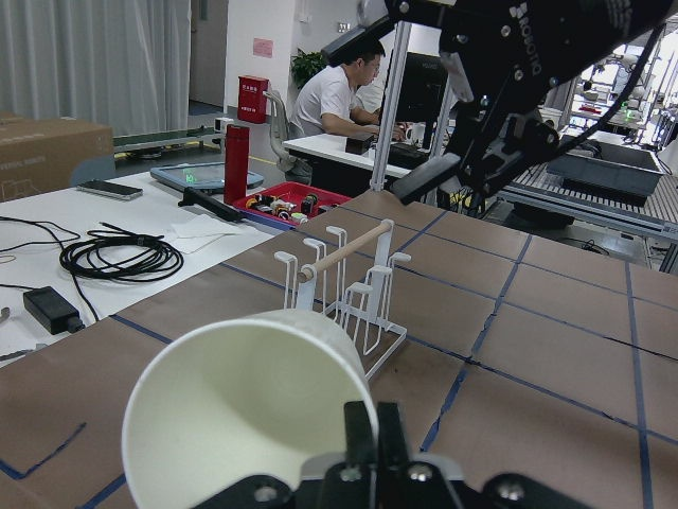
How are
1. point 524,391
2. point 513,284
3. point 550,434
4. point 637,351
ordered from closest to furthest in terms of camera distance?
point 550,434 → point 524,391 → point 637,351 → point 513,284

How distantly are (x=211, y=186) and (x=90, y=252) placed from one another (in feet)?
1.57

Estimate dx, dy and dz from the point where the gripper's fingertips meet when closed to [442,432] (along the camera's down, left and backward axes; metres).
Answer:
(0.155, -0.110, -0.436)

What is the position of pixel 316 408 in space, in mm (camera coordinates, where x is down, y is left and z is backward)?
(66, 11, -213)

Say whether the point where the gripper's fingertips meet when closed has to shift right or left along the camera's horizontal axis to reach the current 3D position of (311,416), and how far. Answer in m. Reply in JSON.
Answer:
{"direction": "left", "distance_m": 0.025}

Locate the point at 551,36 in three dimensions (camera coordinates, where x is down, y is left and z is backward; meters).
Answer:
(-0.117, -0.111, -0.260)

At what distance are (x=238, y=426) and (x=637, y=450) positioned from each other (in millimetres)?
612

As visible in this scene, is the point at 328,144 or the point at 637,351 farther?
the point at 328,144

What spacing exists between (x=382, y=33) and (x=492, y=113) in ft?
0.35

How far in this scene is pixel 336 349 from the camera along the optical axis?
162mm

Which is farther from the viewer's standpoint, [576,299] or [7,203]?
[7,203]

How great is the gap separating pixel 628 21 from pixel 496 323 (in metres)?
0.66

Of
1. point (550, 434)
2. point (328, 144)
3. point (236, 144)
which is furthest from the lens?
point (328, 144)

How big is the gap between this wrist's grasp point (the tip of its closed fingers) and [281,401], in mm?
68

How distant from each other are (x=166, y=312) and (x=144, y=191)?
0.79 m

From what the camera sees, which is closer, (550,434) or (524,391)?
(550,434)

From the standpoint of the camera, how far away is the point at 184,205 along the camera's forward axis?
135.5 centimetres

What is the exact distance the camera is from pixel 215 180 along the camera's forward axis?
1.48 m

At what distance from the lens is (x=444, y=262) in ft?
3.53

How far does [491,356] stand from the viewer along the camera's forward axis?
0.77 meters

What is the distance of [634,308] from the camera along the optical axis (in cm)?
100.1

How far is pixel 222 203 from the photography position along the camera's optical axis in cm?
133.7

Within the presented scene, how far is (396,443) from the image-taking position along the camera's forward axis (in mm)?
130

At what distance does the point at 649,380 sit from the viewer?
0.77 m

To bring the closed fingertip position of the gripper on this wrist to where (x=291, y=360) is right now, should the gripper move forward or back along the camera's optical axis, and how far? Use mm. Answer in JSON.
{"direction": "forward", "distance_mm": 56}

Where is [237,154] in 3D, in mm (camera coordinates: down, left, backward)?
(-284, 288, -1363)

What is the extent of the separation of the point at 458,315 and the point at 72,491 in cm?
62.5
